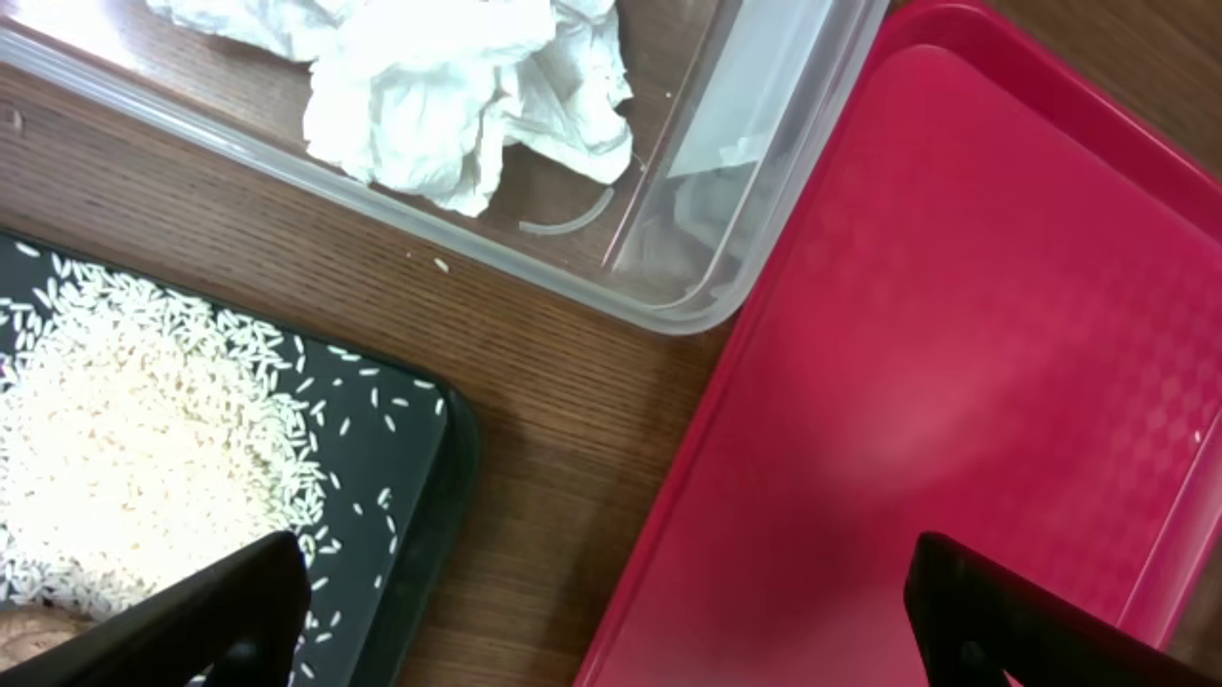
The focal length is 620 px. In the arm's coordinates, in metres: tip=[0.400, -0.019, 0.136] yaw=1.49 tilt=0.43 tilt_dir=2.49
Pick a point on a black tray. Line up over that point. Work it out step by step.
Black tray: pixel (417, 458)
Where the gripper would land: (514, 397)
Offset right in the image ≈ -0.036 m
Offset up in the image ≈ -0.021 m
Image right, in the arm's axes = (cos(yaw), sin(yaw)) = (cos(1.49), sin(1.49)) = (0.081, 0.997)
Image up, in the arm's axes = (-sin(yaw), cos(yaw)) = (-0.997, 0.081)
Move = offset right × image right + offset up × image up = -0.036 × (0.081, 0.997) + (-0.021) × (-0.997, 0.081) = (0.018, -0.038) m
New position = tip + move = (0.400, -0.019) + (0.018, -0.038) = (0.418, -0.057) m
Length of the move = √(0.018² + (-0.038)²) = 0.042 m
Lined up to begin with (within 0.02 m)? 0.042 ≥ 0.02, so no
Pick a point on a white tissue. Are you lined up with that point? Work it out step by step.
White tissue: pixel (451, 79)
Where the gripper would land: (514, 397)
Offset right in the image ≈ -0.023 m
Offset up in the image ≈ 0.101 m
Image right, in the arm's axes = (cos(yaw), sin(yaw)) = (cos(1.49), sin(1.49)) = (0.081, 0.997)
Image up, in the arm's axes = (-sin(yaw), cos(yaw)) = (-0.997, 0.081)
Move = offset right × image right + offset up × image up = -0.023 × (0.081, 0.997) + 0.101 × (-0.997, 0.081) = (-0.103, -0.015) m
New position = tip + move = (0.400, -0.019) + (-0.103, -0.015) = (0.297, -0.034) m
Length of the move = √((-0.103)² + (-0.015)²) = 0.104 m
Lined up (within 0.02 m)? 0.104 ≥ 0.02, so no
